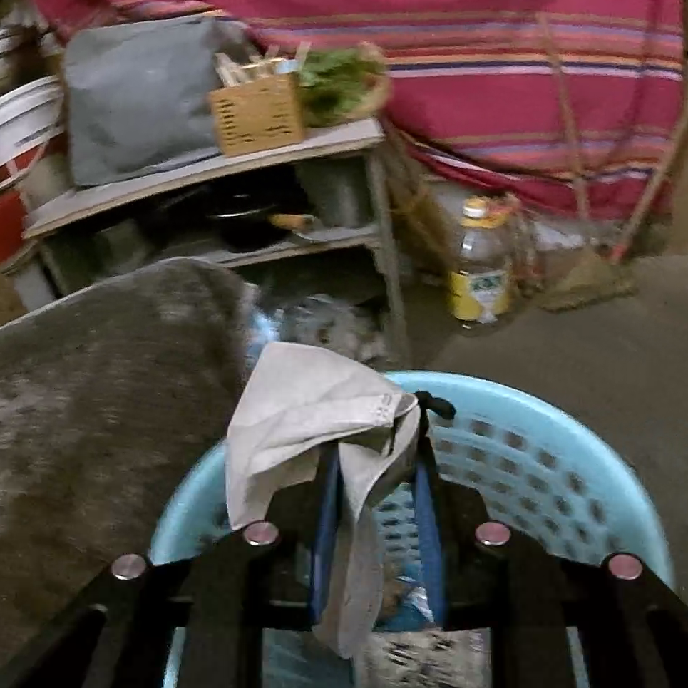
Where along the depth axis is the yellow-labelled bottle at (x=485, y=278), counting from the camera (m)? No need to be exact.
1.02 m.

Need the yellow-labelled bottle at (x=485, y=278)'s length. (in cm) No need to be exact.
close to 33 cm

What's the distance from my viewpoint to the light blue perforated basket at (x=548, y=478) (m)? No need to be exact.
About 0.24 m.

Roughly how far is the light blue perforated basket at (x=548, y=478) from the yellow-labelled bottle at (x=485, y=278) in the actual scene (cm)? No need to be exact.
Looks like 82 cm.

